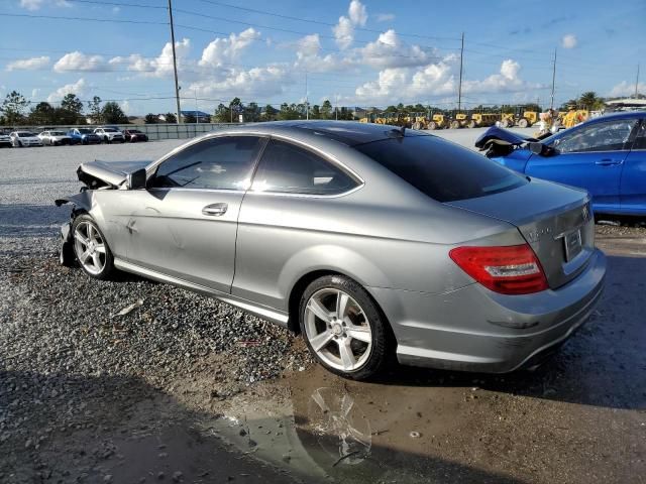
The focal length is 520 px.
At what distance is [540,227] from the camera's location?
110 inches

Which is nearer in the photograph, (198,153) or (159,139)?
(198,153)

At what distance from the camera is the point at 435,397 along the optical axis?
10.1 feet

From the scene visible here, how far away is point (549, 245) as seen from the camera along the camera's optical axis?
9.25 ft

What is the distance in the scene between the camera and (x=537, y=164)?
7.15 meters

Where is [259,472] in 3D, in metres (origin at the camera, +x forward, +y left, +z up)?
(2.47, 0.30, -1.09)

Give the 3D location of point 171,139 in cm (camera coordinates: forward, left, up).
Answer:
(5219, 1522, 1026)

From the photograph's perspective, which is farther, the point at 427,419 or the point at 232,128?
the point at 232,128

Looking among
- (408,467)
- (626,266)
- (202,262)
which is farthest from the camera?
(626,266)

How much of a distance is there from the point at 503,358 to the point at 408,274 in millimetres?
649

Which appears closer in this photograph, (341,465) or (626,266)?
(341,465)

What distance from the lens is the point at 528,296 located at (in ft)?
8.77

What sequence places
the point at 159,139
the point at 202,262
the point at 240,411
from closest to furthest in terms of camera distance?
the point at 240,411
the point at 202,262
the point at 159,139

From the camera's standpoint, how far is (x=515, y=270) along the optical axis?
2.65 m

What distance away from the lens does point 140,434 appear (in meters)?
2.77

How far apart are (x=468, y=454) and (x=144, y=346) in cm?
235

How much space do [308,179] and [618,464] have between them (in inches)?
89.7

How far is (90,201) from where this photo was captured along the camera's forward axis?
4844 mm

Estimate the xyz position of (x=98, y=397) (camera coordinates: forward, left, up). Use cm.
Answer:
(310, 134, -93)

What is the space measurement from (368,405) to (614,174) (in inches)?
209

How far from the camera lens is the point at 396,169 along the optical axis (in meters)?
3.17

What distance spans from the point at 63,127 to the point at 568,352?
57.9m

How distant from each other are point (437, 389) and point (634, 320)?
1927 mm
